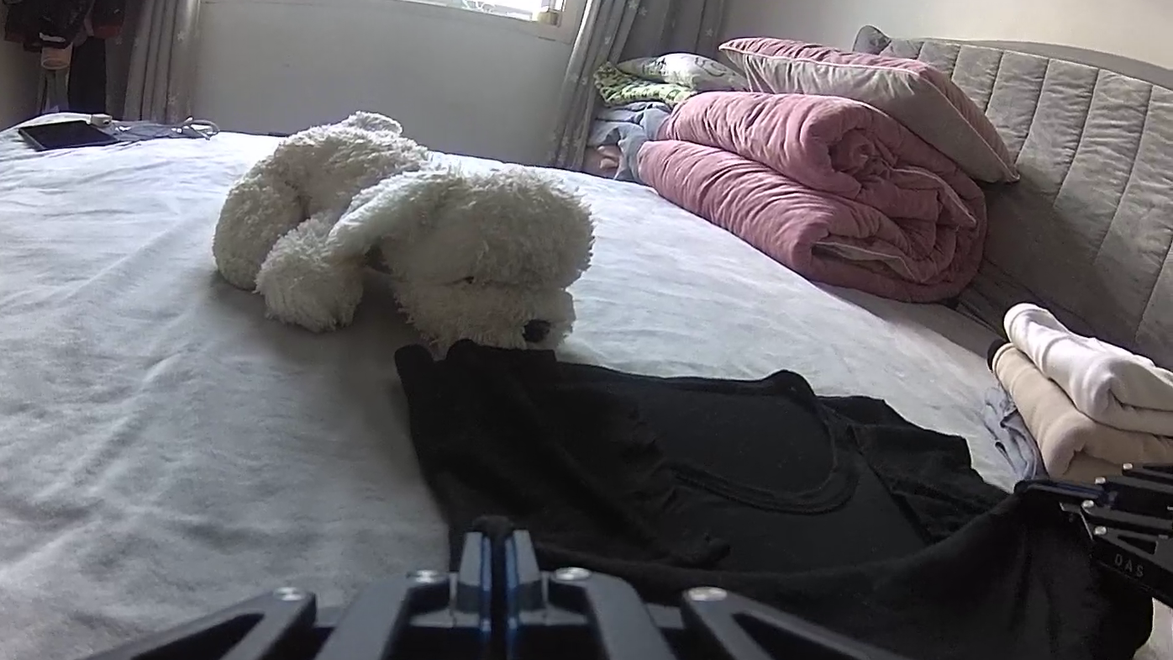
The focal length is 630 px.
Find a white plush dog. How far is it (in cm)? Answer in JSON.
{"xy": [481, 256], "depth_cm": 33.8}
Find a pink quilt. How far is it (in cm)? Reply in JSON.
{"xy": [817, 180], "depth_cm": 86.3}
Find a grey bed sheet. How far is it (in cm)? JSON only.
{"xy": [80, 442], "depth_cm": 21.6}
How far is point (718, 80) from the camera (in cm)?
157.6
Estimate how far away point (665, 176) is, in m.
1.225
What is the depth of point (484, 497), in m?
0.239
